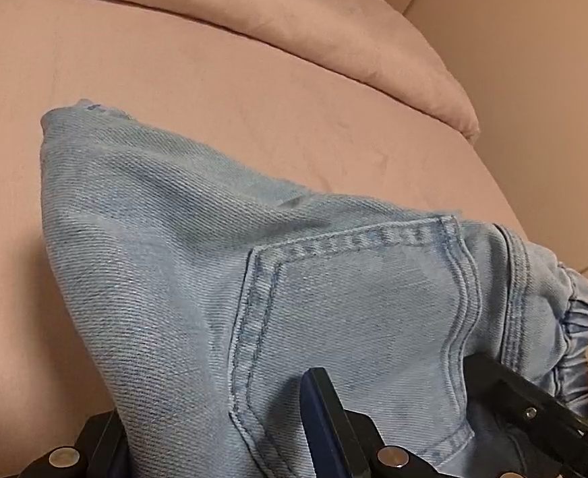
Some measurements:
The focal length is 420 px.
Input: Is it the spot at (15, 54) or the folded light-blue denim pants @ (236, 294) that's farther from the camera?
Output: The spot at (15, 54)
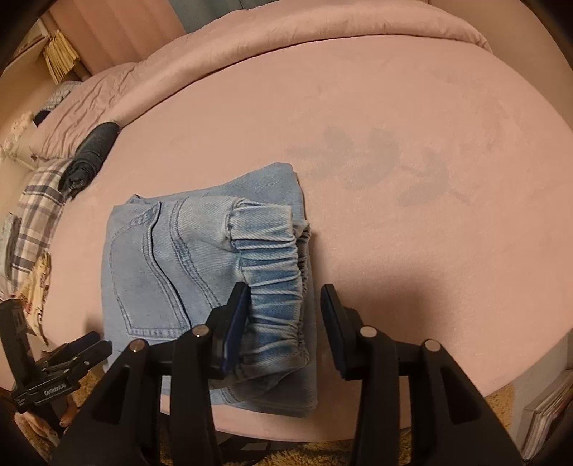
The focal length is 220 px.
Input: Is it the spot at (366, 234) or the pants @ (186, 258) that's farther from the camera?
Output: The spot at (366, 234)
